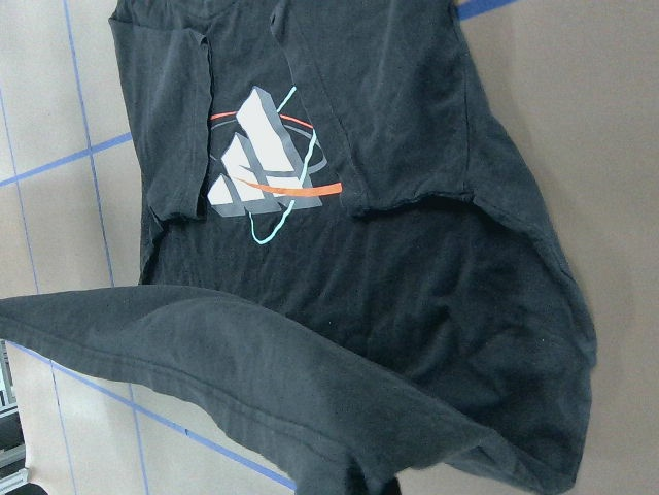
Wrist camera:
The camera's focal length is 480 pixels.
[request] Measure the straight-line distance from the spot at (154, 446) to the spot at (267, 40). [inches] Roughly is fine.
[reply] About 24 in.
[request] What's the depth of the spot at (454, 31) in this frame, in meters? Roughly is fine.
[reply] About 0.29 m.
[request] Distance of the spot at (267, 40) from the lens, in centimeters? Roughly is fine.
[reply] About 41 cm.
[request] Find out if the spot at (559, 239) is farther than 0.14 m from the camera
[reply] Yes.
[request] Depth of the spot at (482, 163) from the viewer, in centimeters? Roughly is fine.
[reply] About 29 cm.
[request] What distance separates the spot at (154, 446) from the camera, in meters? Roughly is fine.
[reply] About 0.72 m.
